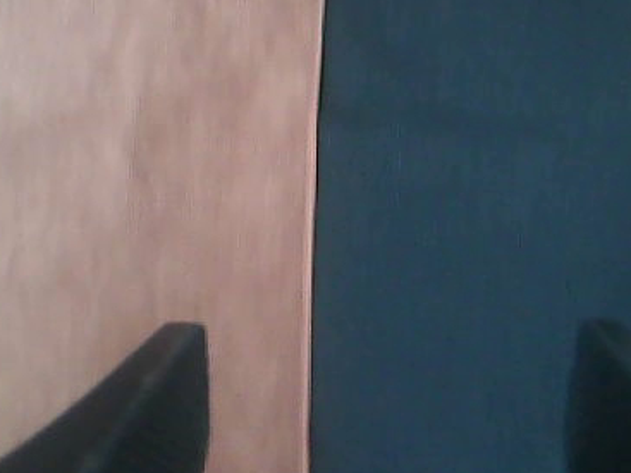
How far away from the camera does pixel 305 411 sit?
45.5 centimetres

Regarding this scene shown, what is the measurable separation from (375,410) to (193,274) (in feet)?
0.39

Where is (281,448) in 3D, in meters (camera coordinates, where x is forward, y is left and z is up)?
(0.456, 0.017, -0.108)

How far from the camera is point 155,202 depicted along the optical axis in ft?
1.56

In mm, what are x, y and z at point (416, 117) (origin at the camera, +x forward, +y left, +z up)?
(450, -54, 63)

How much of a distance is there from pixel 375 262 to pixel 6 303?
20.3cm

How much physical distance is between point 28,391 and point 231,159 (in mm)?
163

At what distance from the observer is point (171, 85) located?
0.48 meters

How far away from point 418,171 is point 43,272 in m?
0.21

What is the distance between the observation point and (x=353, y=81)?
457 millimetres

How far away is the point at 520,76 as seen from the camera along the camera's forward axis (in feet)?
1.44

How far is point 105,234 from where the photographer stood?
1.574ft

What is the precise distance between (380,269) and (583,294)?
0.10 meters

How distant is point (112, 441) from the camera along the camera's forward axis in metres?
0.09

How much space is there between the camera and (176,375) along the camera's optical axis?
105 millimetres

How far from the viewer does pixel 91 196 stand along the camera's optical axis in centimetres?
48.2

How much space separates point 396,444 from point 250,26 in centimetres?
23.4

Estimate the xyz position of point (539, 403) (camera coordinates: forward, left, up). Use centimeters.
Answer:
(43.3, -11.2, -8.3)
